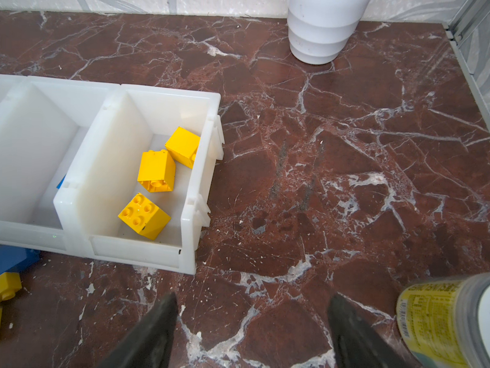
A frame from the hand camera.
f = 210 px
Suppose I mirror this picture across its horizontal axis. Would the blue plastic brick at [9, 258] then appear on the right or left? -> Left
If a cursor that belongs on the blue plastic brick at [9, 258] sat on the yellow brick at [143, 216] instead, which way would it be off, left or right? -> Right
